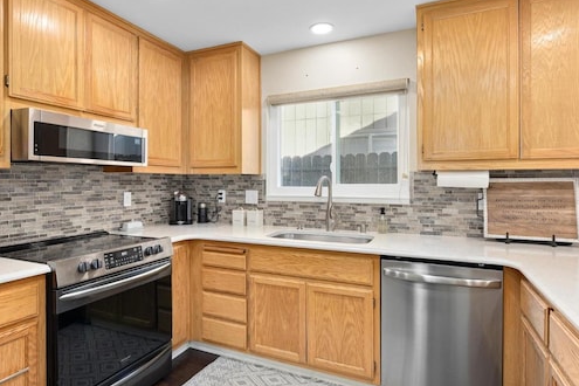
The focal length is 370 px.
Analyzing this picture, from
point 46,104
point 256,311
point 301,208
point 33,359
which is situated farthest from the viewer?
point 301,208

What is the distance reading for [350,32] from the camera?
274cm

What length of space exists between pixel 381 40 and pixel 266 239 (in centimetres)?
174

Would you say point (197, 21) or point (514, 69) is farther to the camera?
point (197, 21)

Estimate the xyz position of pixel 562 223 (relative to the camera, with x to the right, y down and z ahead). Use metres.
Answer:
(1.63, 0.18, 2.23)

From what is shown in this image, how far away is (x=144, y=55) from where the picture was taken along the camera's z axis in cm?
273

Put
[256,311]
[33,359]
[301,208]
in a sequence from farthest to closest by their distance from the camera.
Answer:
1. [301,208]
2. [256,311]
3. [33,359]

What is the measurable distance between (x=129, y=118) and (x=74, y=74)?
1.59 feet

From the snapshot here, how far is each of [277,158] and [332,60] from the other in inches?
37.1

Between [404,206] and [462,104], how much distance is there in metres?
0.84

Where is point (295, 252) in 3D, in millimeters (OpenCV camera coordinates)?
(36, 385, 2395)

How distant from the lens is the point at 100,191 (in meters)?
2.73

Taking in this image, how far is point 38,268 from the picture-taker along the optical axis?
164 centimetres

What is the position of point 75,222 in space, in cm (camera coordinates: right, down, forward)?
(-151, 21, 253)

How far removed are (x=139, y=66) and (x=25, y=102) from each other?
0.93 m

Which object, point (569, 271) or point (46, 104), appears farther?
point (46, 104)

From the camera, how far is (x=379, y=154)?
2.91m

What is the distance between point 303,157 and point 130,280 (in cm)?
171

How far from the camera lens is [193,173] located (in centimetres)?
320

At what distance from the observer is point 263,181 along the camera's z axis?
325 centimetres

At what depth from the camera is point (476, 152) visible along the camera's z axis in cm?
223

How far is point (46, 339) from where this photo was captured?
1695 mm
